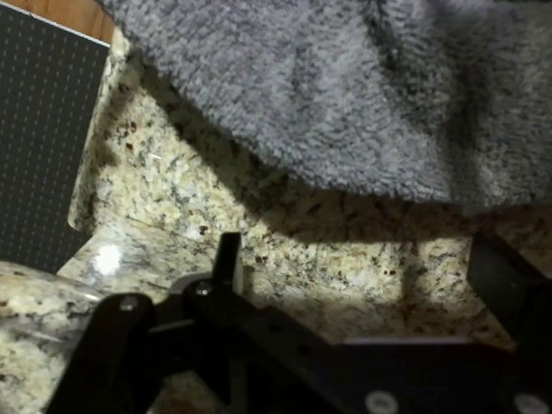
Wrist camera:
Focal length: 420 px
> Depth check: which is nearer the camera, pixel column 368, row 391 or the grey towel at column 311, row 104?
pixel column 368, row 391
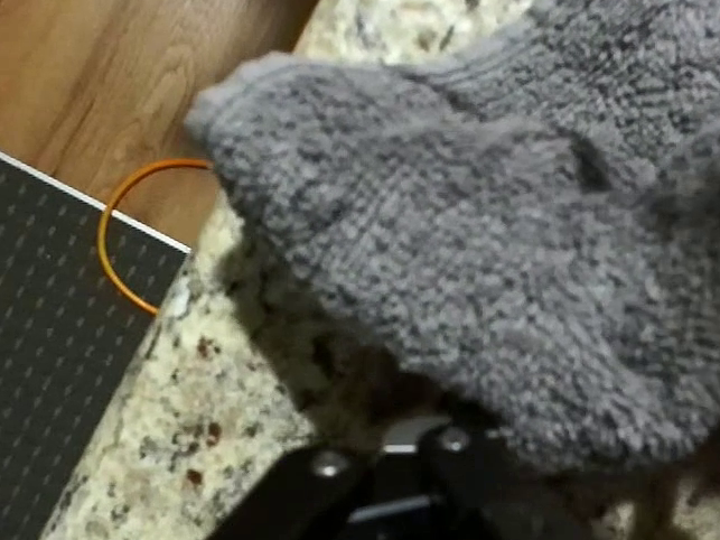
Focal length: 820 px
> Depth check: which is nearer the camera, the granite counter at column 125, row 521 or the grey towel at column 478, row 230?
the grey towel
